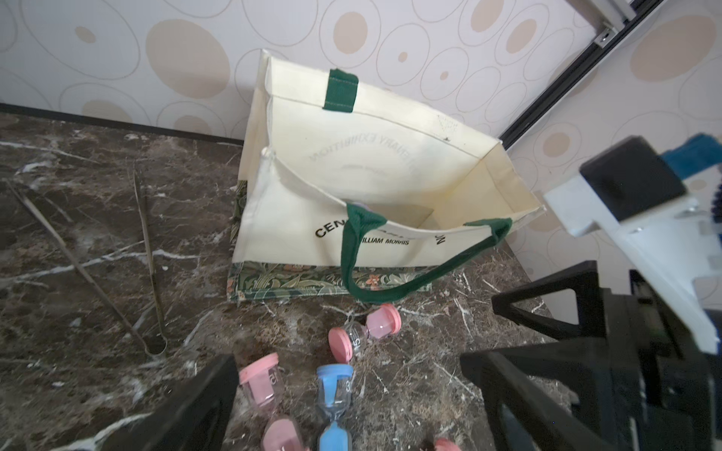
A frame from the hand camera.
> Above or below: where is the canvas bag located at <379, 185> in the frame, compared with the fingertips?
above
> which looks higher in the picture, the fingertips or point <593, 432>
the fingertips
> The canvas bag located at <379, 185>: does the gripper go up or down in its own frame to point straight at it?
down
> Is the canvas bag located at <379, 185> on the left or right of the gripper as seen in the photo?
right
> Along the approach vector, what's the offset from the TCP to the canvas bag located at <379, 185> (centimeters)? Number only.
32.6
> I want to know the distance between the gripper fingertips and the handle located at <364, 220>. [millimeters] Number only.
107
